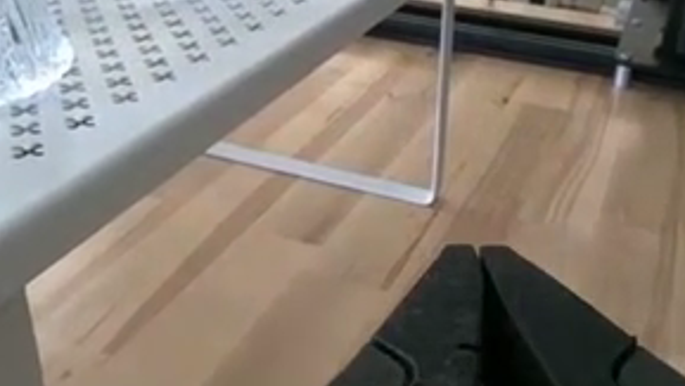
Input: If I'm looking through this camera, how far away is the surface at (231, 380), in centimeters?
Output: Close to 33.4cm.
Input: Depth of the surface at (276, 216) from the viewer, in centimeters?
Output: It's roughly 44.6cm from the lens.
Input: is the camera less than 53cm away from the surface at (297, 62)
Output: yes
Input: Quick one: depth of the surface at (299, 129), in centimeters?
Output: The camera is 55.1cm from the surface at (299, 129).
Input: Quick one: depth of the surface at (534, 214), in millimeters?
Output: Approximately 454mm.
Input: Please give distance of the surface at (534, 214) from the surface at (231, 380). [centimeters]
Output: Around 21.2cm.
